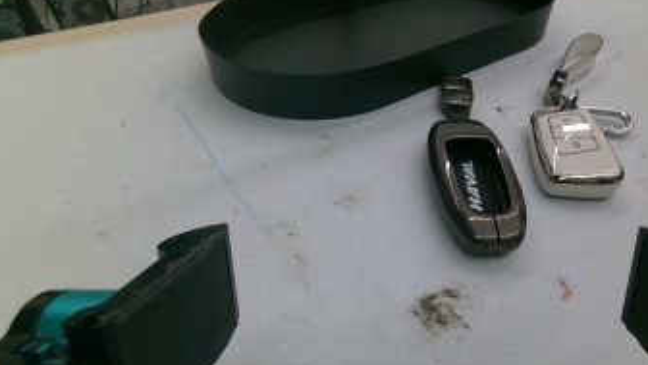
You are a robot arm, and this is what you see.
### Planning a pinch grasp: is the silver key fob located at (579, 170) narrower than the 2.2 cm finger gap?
no

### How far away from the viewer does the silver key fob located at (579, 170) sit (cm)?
20.7 cm

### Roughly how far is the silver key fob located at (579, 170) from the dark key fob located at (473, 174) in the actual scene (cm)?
5.4 cm

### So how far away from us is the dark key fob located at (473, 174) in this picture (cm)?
20.3 cm

